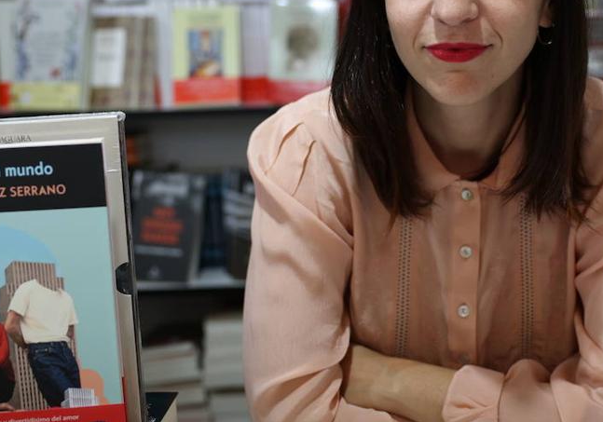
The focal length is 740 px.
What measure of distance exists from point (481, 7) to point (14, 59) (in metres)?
1.88

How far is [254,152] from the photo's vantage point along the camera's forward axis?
1.14 metres

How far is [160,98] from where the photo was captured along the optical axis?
2390mm

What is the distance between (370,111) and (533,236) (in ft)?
1.00

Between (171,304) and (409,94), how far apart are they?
181cm

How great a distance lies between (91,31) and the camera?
2354 mm

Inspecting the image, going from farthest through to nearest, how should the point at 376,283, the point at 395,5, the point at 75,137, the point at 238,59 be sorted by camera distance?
the point at 238,59 > the point at 376,283 > the point at 395,5 > the point at 75,137

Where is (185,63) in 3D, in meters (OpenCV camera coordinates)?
(-0.35, -0.46, 2.32)

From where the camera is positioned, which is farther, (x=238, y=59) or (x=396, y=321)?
(x=238, y=59)

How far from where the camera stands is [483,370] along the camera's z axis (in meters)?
1.00

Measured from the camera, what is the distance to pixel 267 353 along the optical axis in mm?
1027

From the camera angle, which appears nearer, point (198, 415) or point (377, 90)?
point (377, 90)

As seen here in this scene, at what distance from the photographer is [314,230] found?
1.03m

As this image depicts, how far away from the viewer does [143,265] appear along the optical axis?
2.41 m

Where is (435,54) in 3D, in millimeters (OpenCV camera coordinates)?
(171, -200, 921)

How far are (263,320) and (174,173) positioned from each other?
4.81 feet

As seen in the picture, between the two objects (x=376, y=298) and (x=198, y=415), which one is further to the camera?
(x=198, y=415)

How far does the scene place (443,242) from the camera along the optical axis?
3.60 ft

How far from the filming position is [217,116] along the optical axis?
255 cm

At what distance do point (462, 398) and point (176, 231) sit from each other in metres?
1.53

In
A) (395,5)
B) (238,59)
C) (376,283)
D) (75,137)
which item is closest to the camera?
(75,137)

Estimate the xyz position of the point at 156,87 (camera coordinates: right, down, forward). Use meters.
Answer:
(-0.45, -0.39, 2.38)

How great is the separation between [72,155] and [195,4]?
1.73 m
